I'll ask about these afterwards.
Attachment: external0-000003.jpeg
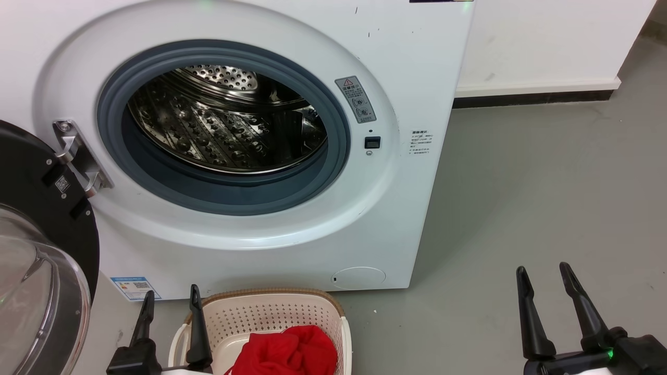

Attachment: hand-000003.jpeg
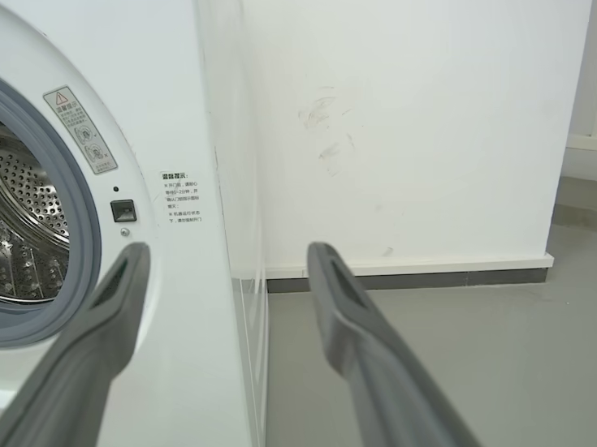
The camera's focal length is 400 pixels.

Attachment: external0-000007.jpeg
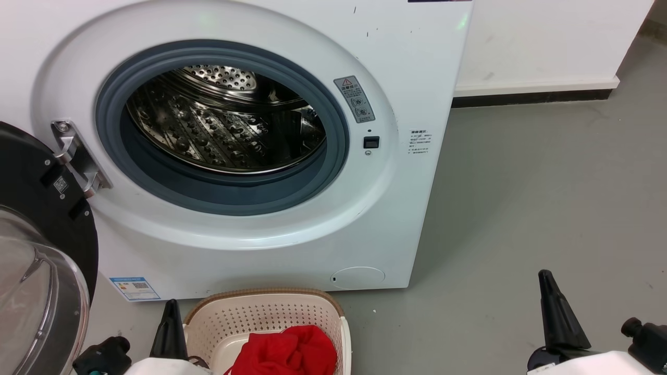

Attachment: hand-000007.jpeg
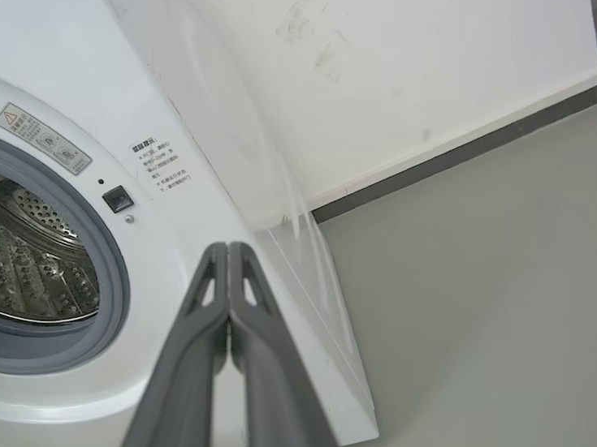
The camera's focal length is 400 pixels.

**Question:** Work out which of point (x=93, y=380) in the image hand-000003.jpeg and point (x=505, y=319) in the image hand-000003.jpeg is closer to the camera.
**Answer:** That's point (x=93, y=380) in the image hand-000003.jpeg.

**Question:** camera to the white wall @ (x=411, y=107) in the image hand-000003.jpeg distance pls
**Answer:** The white wall @ (x=411, y=107) in the image hand-000003.jpeg sits about 93.4 cm away.

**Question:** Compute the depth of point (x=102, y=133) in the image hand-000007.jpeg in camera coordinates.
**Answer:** The depth is 30.3 cm.

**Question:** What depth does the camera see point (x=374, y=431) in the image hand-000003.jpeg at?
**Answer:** It's roughly 7.6 cm from the lens.

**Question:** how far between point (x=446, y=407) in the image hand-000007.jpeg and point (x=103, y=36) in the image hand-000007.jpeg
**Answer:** I get 61.1 cm.

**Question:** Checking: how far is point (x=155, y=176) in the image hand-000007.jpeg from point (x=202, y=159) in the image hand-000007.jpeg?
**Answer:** I'd say 4.4 cm.

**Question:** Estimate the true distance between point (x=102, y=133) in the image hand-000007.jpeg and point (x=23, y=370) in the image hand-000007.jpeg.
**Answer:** Around 37.8 cm, point to point.

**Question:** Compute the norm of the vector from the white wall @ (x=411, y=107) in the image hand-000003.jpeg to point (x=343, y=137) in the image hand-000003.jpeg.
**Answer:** Roughly 15.2 cm in a straight line.

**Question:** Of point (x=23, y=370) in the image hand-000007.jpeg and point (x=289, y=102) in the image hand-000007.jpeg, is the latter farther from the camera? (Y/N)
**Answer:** Y

